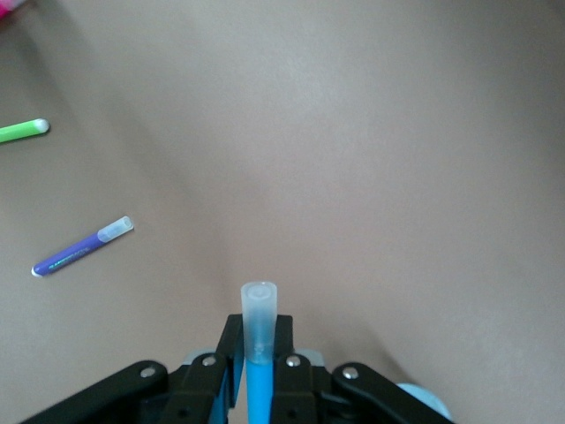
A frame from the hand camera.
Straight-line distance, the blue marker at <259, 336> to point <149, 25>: 14.5 inches.
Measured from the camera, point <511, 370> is 11.7 inches away.
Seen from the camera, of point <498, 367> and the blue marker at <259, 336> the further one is point <498, 367>.
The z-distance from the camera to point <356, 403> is 3.9 inches.
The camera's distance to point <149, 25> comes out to 14.6 inches.
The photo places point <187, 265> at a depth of 14.1 inches.
